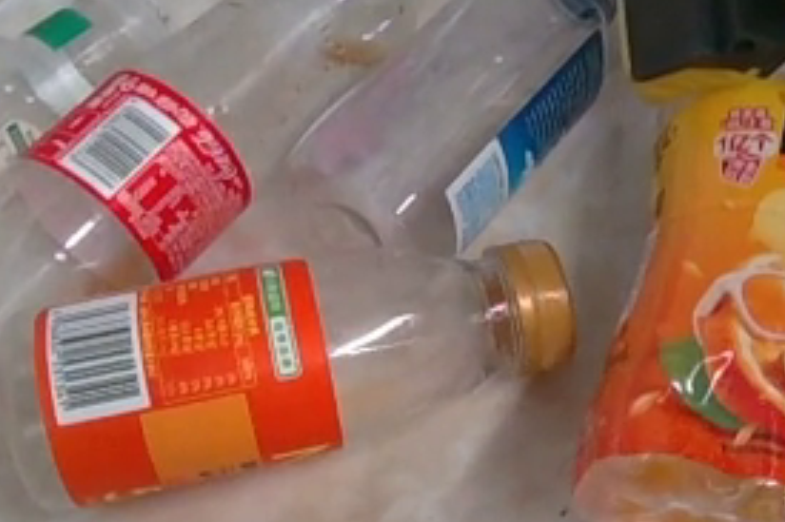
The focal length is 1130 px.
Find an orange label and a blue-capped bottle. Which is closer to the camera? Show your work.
Orange label: at (181, 380), depth ≈ 29.6 cm
Blue-capped bottle: at (423, 152), depth ≈ 35.7 cm
Comparison: 29.6 < 35.7
Answer: orange label
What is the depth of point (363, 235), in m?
0.36
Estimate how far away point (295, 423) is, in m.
0.31
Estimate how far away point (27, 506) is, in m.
0.34
